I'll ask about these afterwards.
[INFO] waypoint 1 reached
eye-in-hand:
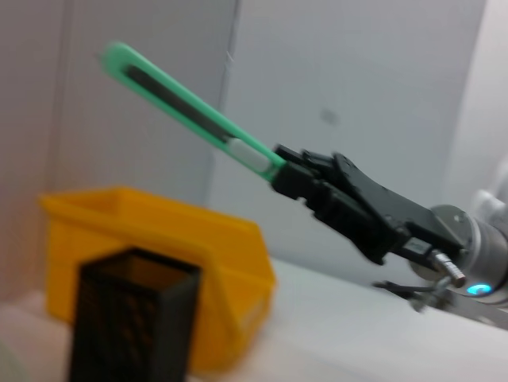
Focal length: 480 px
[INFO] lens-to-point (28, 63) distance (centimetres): 47.2
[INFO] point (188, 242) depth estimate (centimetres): 42.6
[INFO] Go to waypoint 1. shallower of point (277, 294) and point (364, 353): point (364, 353)
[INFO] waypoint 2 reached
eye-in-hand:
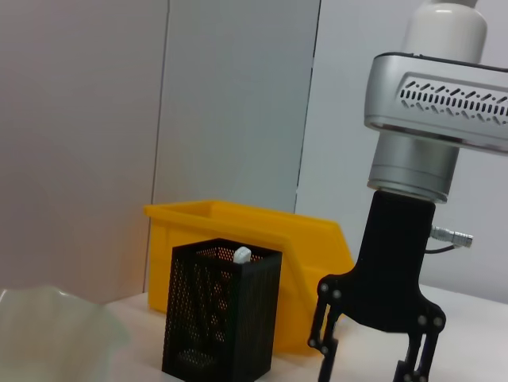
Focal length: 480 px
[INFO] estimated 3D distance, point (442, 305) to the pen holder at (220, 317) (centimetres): 44.1
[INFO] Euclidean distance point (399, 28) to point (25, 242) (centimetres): 69.8
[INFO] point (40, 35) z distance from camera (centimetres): 45.3
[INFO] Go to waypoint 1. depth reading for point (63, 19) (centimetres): 49.9
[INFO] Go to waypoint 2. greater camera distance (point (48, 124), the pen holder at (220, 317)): point (48, 124)
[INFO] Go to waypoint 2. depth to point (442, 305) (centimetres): 70.3
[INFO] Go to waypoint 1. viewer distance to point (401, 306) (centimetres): 74.7
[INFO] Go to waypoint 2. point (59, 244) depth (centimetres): 50.5
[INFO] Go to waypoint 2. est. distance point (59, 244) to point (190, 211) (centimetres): 16.5
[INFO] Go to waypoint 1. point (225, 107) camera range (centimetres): 89.6
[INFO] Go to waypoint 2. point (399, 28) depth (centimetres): 85.3
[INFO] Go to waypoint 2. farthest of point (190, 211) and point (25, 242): point (190, 211)
